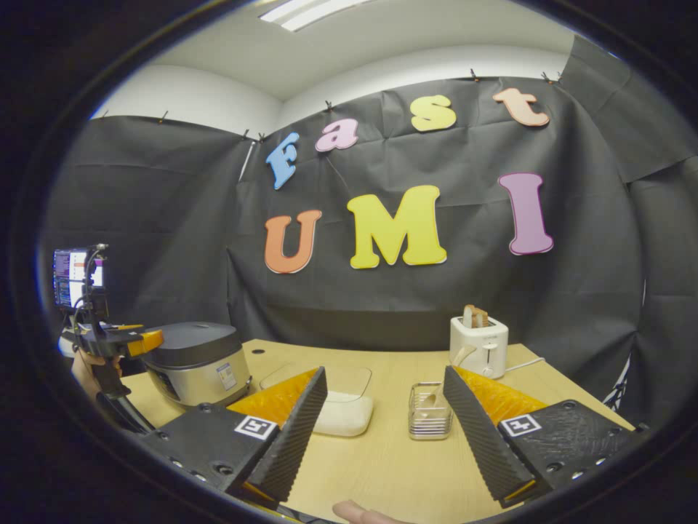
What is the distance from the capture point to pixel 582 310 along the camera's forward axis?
1.569 ft

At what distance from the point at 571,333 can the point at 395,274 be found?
67.6 centimetres

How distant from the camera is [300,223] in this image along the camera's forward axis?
1062 millimetres

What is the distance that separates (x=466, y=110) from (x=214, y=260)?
144.4cm

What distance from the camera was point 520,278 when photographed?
612mm

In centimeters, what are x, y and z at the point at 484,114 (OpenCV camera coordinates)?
(51.1, -70.7, 68.2)

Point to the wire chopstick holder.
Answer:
[429, 411]

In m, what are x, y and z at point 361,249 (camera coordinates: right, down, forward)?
(0.047, -0.055, 0.891)

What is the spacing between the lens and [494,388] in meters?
0.088

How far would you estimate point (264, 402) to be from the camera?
91 millimetres

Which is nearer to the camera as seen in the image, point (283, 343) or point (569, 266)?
point (569, 266)

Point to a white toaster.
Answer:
(478, 346)

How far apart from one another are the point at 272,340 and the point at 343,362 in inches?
20.12

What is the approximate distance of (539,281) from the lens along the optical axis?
58.1cm

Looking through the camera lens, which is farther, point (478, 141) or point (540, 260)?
point (478, 141)

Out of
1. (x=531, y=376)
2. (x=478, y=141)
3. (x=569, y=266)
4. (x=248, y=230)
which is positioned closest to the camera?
(x=531, y=376)

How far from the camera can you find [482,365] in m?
0.449

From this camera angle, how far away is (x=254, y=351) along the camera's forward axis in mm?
872

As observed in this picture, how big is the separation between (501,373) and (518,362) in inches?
5.43

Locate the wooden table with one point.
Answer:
[383,465]

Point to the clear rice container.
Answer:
(340, 407)
